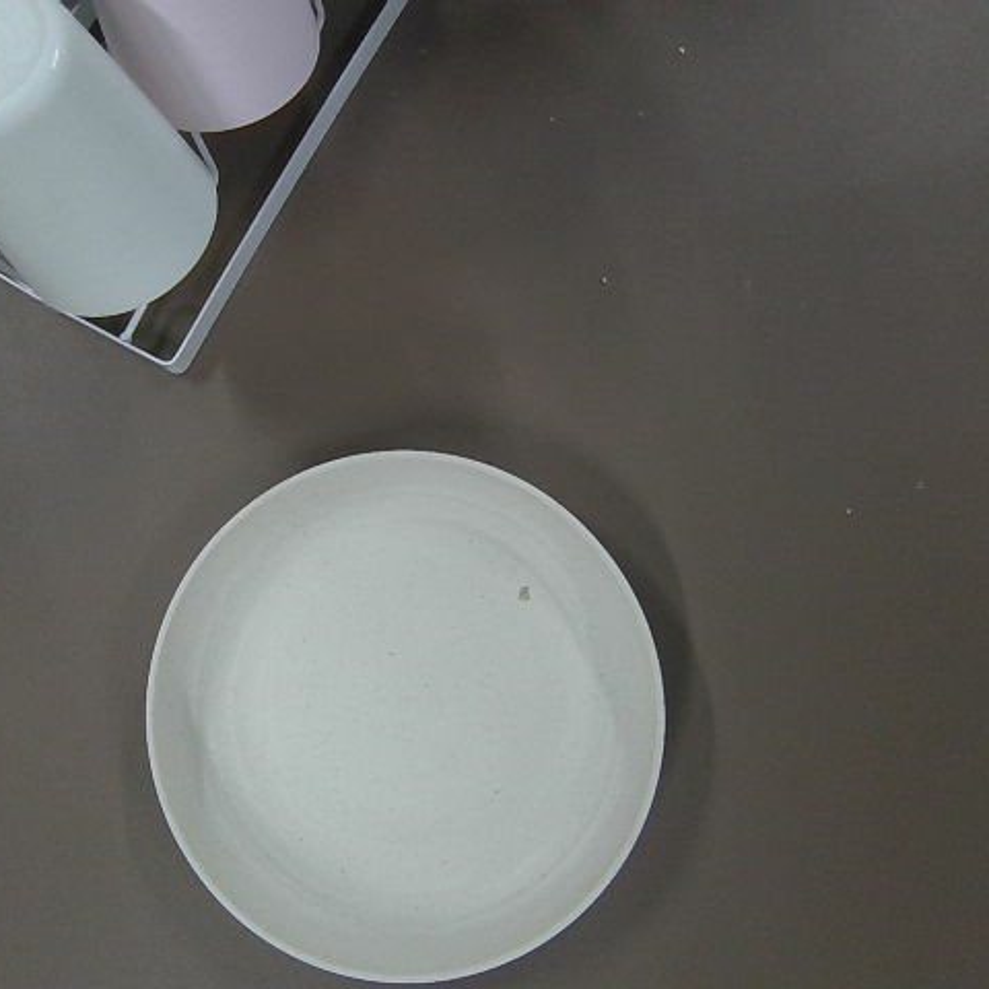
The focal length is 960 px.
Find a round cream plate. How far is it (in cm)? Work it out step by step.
Position in the image: (408, 711)
Endpoints: (147, 717), (664, 717)
Apparent size = 664 - 147 = 517 px
Physical size ≈ 19.7 cm
Distance from the camera = focal length * physical size / apparent size = 960 * 19.7 / 517 = 36.6 cm
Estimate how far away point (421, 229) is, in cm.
41.9
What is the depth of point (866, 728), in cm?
37.4
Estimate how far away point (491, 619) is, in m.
0.390
